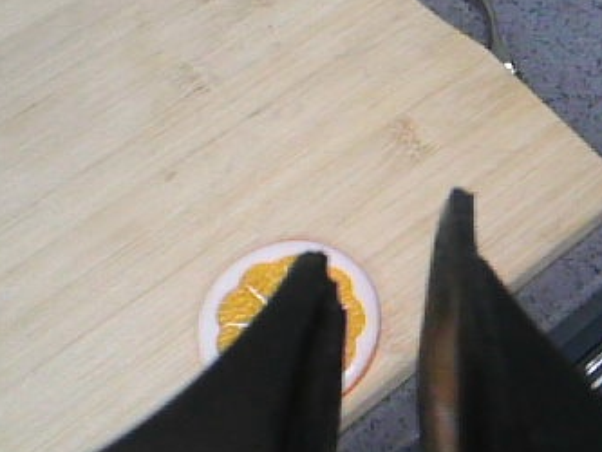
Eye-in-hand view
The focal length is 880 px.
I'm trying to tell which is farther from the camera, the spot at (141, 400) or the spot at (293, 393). the spot at (141, 400)
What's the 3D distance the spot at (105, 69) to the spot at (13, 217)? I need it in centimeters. 6.6 cm
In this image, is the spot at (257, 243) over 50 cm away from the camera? no
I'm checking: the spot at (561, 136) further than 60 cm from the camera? no
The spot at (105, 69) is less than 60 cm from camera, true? yes
